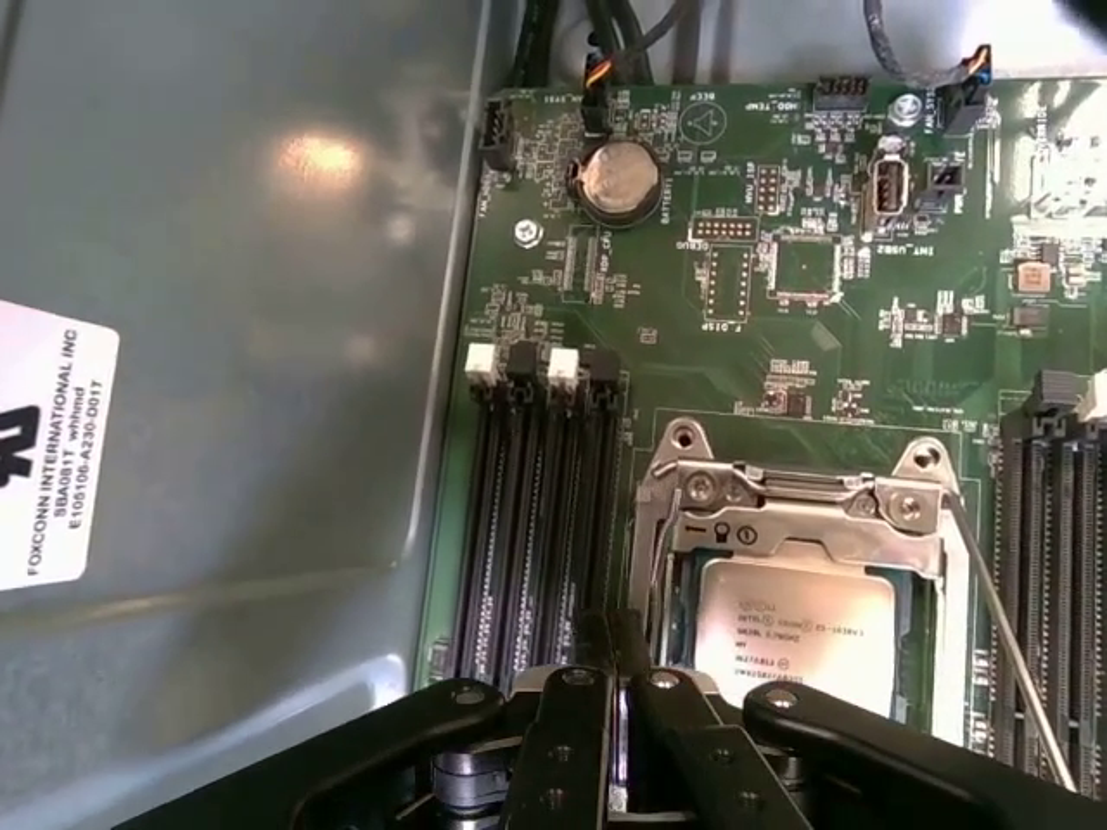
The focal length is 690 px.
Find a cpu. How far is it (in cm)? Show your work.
Pixel: (793, 626)
Endpoints: (696, 629), (895, 644)
Span in the image = sqrt((895 - 696)^2 + (644 - 629)^2) = 200 px
Actual span: about 4.2 cm
Depth = focal length * actual span / span in the image = 690 * 4.2 / 200 = 14.5 cm
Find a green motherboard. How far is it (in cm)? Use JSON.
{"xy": [813, 296], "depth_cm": 16.8}
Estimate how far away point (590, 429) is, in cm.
17.1
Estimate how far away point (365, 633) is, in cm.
15.5
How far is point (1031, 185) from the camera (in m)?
0.162
